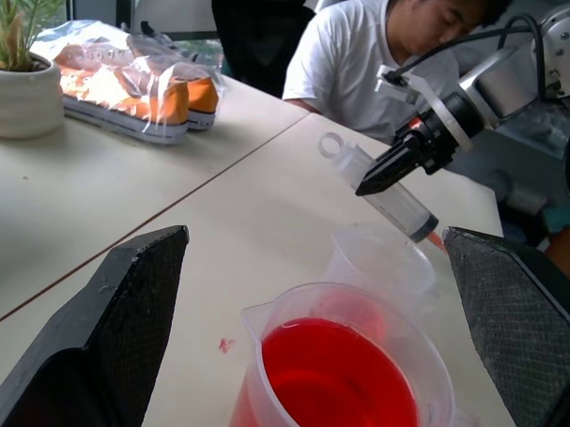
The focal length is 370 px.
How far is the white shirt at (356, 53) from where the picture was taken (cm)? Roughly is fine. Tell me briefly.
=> Somewhere near 90 cm.
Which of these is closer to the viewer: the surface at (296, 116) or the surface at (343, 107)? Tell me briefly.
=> Should be the surface at (296, 116).
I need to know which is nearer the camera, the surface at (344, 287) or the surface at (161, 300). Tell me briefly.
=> Going with the surface at (161, 300).
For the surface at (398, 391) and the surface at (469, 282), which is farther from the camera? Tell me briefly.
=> That would be the surface at (398, 391).
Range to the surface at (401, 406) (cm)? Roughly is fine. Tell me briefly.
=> About 19 cm from the camera.
